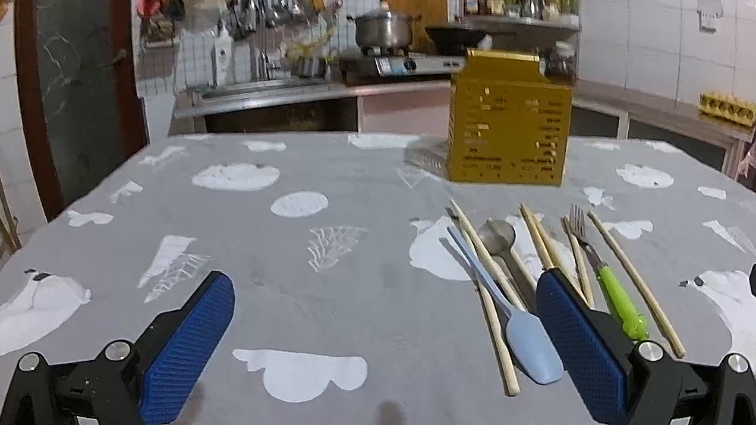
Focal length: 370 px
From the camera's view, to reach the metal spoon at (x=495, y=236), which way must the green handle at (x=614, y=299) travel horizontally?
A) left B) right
A) left

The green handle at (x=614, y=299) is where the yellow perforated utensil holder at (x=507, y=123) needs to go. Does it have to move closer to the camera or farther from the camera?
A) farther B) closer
B) closer

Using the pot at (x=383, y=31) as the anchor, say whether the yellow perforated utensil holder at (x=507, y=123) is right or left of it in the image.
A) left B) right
B) right

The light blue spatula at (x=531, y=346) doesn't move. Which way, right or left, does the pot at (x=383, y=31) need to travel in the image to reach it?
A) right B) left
A) right

